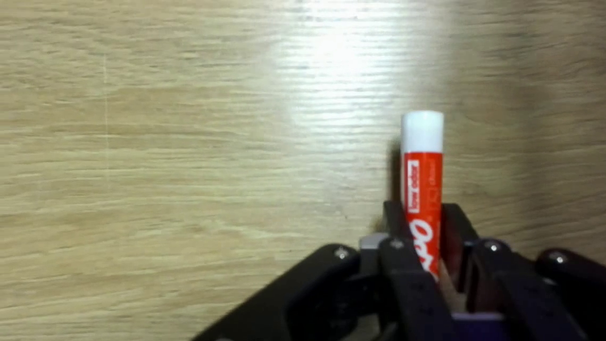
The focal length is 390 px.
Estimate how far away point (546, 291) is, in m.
0.099
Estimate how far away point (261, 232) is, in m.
0.196
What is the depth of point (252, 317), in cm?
9.6
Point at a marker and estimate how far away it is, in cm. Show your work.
Location: (422, 121)
Opposite edges: (400, 194), (441, 195)
Span in pixels = √((441 − 400)² + (195 − 194)²) = 41 px
True span ≈ 1.7 cm
Distance from the camera = focal length × true span ÷ span in pixels = 390 × 1.7 ÷ 41 = 16.2 cm
